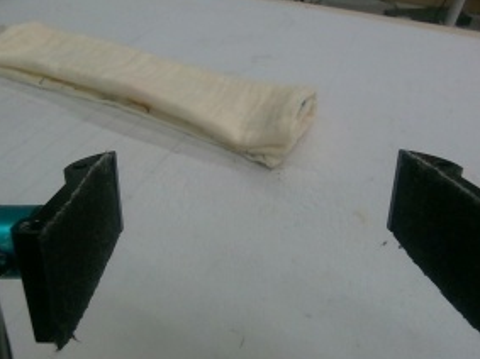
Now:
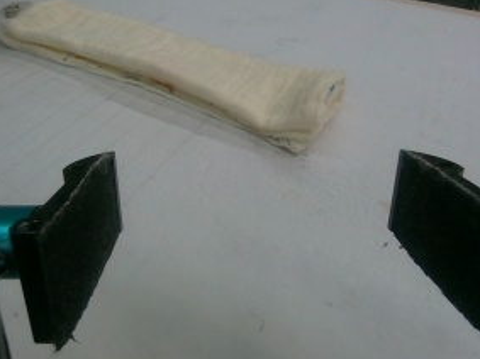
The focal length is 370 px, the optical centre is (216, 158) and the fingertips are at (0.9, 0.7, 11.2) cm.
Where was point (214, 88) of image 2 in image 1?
[190, 107]
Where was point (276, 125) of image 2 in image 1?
[251, 141]
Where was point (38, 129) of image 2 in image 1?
[14, 153]
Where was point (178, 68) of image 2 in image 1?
[154, 88]
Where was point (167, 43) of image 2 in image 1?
[142, 63]
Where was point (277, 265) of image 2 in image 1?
[256, 278]
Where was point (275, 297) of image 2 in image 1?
[255, 310]
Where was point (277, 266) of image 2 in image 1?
[256, 280]
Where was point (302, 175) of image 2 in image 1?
[278, 188]
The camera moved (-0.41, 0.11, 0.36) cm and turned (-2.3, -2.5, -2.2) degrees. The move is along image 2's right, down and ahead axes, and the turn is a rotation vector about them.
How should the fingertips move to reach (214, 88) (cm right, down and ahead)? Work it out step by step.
In image 1: (190, 107)
Lens distortion: small
Without the rotation = (190, 107) rotated by (2.3, 2.5, 2.2) degrees = (208, 91)
Parallax in x = 208 - 214 = -6 px, too small to triangulate
Estimated depth ≈ 24.8 cm
Right of the camera = (x - centre x) · depth / focal length = (214 - 216) · 24.8 / 370 = -0.1 cm
Down from the camera = (y - centre y) · depth / focal length = (88 - 158) · 24.8 / 370 = -4.7 cm
From the fingertips = (right, down, depth) - fingertips = (-0.1, -4.7, 24.8) - (0.9, 0.7, 11.2) = (-1.0, -5.4, 13.6) cm
Is that point where the fingertips would close? no
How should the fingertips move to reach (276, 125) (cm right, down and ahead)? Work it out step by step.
In image 1: (251, 141)
Lens distortion: small
Without the rotation = (251, 141) rotated by (2.3, 2.5, 2.2) degrees = (268, 128)
Parallax in x = 268 - 276 = -8 px, too small to triangulate
Estimated depth ≈ 23.1 cm
Right of the camera = (x - centre x) · depth / focal length = (276 - 216) · 23.1 / 370 = 3.7 cm
Down from the camera = (y - centre y) · depth / focal length = (125 - 158) · 23.1 / 370 = -2.1 cm
From the fingertips = (right, down, depth) - fingertips = (3.7, -2.1, 23.1) - (0.9, 0.7, 11.2) = (2.8, -2.8, 11.9) cm
Is that point where the fingertips would close? no
